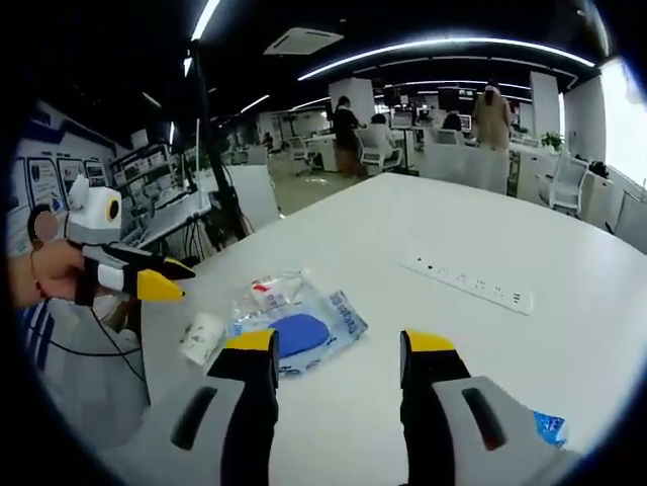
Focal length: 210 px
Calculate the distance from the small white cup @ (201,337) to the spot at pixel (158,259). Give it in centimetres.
14.4
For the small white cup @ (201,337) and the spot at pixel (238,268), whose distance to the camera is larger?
spot at pixel (238,268)
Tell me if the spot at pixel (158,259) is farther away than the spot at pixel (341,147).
no
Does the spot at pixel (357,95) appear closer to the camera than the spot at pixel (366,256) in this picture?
no
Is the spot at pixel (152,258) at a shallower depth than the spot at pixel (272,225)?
yes
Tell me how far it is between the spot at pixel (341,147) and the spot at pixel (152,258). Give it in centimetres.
383.1
